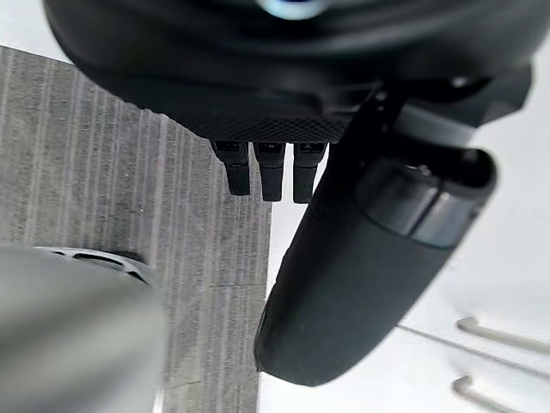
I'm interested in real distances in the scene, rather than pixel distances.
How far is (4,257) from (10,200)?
1.367ft

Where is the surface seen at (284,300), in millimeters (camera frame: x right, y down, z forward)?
(-1, 21, 68)

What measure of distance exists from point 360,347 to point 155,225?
1.940 feet

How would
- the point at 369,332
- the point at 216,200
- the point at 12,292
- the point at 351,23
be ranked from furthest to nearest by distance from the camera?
1. the point at 216,200
2. the point at 12,292
3. the point at 369,332
4. the point at 351,23

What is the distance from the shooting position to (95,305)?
0.191 m

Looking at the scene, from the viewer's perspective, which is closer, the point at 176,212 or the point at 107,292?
the point at 107,292

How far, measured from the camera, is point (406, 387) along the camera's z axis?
33.3 centimetres

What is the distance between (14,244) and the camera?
455mm

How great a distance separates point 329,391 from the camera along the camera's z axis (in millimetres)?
454

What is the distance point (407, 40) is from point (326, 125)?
1.12 inches

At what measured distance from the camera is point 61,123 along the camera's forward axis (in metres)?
0.493

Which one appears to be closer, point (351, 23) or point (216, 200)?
point (351, 23)

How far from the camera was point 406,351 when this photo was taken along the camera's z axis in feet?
1.112

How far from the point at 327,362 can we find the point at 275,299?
25 millimetres

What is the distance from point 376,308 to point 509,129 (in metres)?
0.313

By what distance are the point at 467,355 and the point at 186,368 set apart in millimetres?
564

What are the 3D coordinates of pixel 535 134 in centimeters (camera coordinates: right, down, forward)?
(24.0, -8.3, 24.7)

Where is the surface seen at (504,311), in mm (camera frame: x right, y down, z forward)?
(214, 90, 255)

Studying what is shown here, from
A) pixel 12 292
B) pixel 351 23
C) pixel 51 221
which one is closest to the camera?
pixel 351 23

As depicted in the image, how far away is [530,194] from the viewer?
0.247m

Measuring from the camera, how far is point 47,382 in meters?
0.153

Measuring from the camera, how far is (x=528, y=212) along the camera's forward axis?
0.809ft

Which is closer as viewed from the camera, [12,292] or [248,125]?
[248,125]
